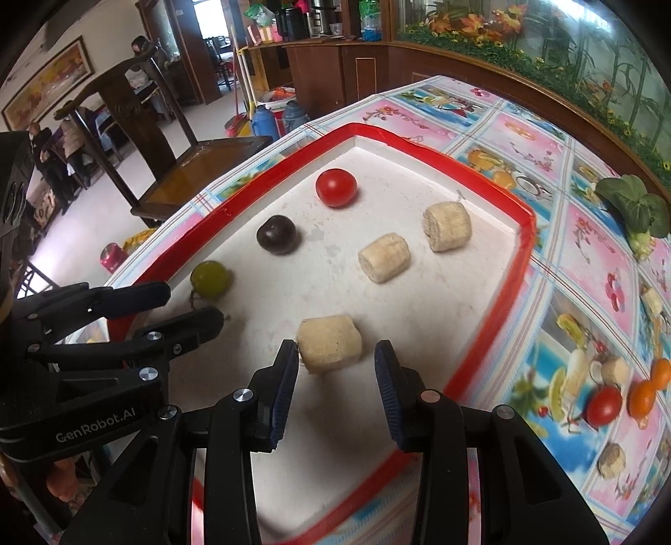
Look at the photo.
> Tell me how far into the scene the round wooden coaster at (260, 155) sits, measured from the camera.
I can't find the round wooden coaster in this picture.
> Depth of the red-rimmed white tray at (524, 234) from the viewer?
About 15.7 cm from the camera.
> Q: distance between pixel (155, 115) and pixel (364, 131)?
That's roughly 395.3 cm.
> Locate a red tomato with one point.
(336, 188)
